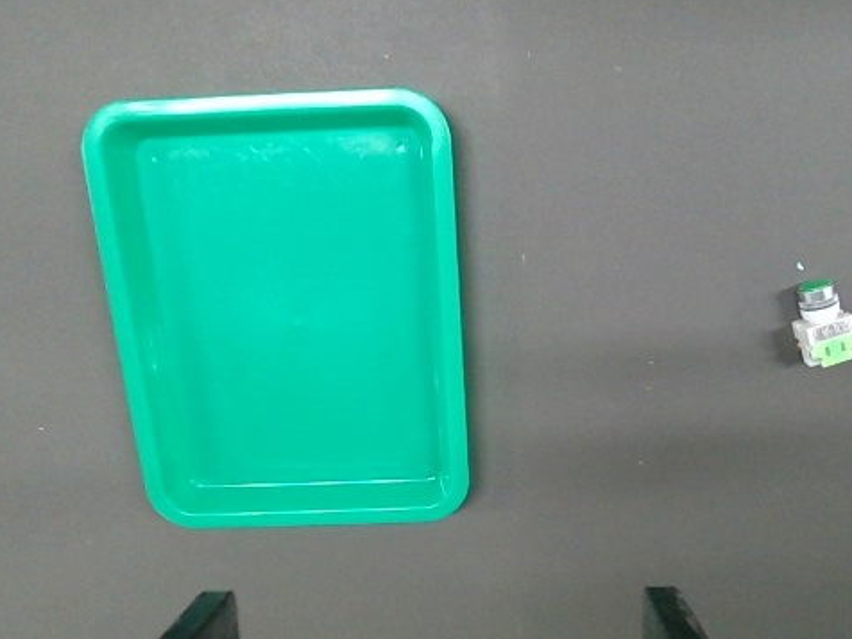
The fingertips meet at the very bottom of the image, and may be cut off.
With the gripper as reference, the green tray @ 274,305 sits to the left.
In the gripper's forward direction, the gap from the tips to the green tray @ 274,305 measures 15.4 inches.
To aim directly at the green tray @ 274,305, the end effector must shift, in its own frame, up.
